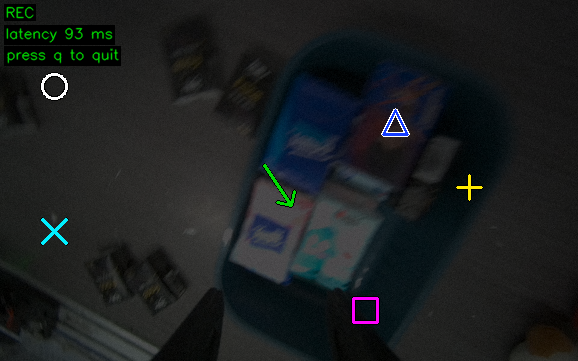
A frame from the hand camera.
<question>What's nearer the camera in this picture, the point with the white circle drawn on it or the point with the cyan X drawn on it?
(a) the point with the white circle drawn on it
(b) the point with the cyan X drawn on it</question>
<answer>(a)</answer>
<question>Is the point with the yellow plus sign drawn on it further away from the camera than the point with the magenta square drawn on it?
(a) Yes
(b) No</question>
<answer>(b)</answer>
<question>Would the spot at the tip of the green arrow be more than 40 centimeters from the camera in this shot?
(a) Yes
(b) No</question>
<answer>(b)</answer>
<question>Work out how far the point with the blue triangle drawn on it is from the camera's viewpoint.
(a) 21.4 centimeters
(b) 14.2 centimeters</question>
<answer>(b)</answer>
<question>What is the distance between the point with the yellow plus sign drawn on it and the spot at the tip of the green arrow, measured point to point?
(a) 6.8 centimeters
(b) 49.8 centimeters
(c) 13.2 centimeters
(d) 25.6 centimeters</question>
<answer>(c)</answer>
